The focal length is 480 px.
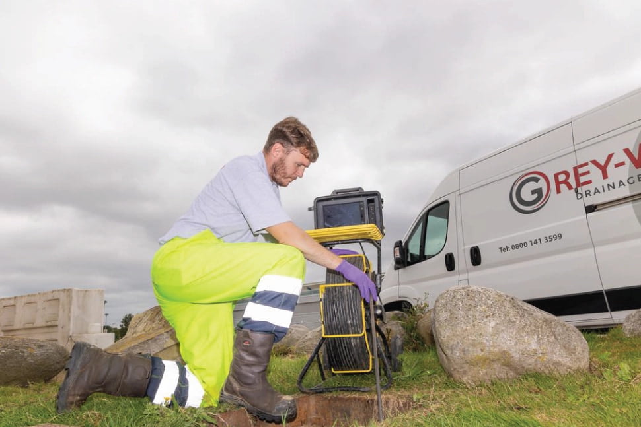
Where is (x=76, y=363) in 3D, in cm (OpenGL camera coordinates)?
(-142, -88, -279)

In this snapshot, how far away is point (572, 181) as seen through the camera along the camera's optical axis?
17.3 feet

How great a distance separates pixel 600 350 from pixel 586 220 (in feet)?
4.52

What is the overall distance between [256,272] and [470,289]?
1948mm

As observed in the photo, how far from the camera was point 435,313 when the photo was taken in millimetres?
3910

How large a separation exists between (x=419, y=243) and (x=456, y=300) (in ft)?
10.7

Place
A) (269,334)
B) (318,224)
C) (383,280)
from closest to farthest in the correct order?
(269,334)
(318,224)
(383,280)

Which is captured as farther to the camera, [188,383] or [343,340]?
[343,340]

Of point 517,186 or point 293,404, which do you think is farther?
point 517,186

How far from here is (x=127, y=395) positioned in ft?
9.47

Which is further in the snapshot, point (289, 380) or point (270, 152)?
point (289, 380)

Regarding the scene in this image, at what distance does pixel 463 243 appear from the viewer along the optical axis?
6375mm

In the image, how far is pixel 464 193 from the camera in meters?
6.47

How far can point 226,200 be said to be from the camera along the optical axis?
3035 mm

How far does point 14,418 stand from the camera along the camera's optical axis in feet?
10.8

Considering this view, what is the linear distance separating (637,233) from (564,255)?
0.77 meters

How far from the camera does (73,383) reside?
110 inches

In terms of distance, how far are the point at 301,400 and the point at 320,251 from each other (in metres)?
1.36

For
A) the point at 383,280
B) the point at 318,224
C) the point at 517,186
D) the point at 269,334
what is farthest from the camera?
the point at 383,280

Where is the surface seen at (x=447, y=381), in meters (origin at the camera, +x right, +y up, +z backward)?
(0.99, -1.32, -3.75)

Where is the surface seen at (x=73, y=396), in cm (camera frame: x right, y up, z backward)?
(-145, -108, -281)

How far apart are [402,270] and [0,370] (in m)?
5.69

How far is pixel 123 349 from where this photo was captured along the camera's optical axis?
568 centimetres
